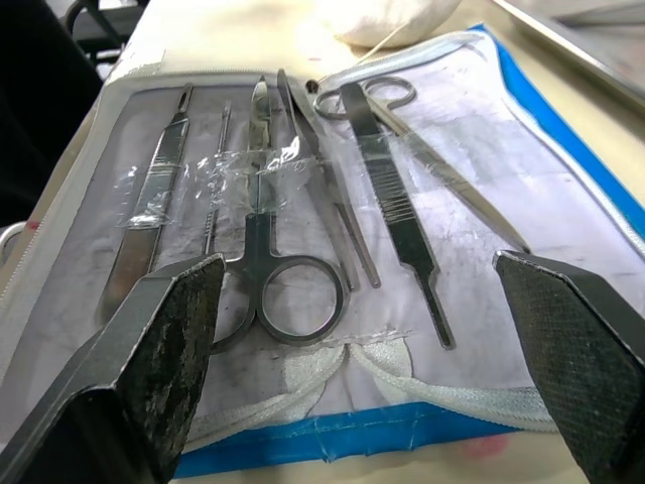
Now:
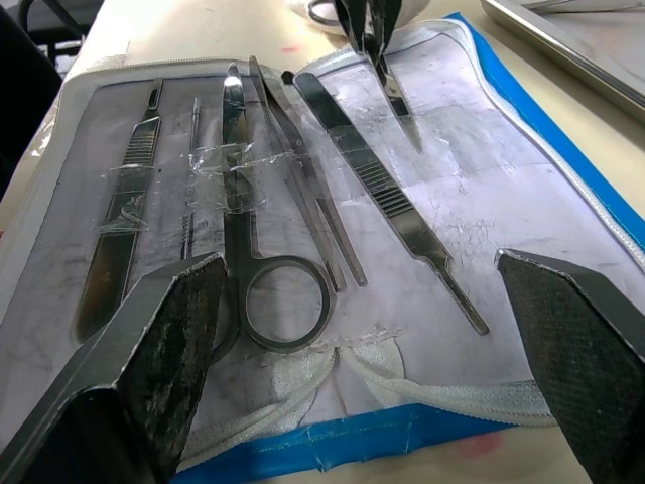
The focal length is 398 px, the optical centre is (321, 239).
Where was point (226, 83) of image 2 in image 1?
[254, 92]
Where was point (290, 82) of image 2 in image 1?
[314, 90]
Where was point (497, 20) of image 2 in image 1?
[524, 32]
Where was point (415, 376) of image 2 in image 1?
[423, 376]
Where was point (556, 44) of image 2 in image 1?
[583, 57]
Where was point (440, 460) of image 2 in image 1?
[445, 459]
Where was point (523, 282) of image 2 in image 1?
on the gripper
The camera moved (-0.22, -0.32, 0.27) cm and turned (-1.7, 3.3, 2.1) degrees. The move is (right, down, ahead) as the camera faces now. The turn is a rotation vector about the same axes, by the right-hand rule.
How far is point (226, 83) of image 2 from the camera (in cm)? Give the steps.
In image 1: (254, 92)
Lens distortion: small
Corrected for the turn = (254, 92) rotated by (1.7, -3.3, -2.1) degrees = (224, 80)
Parallax in y = 80 − 83 = -3 px, too small to triangulate
Depth by eye ≈ 17.1 cm
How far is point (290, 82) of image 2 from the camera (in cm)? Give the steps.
In image 1: (314, 90)
Lens distortion: small
Corrected for the turn = (314, 90) rotated by (1.7, -3.3, -2.1) degrees = (285, 77)
Parallax in x = 285 − 290 = -5 px, too small to triangulate
Depth by eye ≈ 16.9 cm
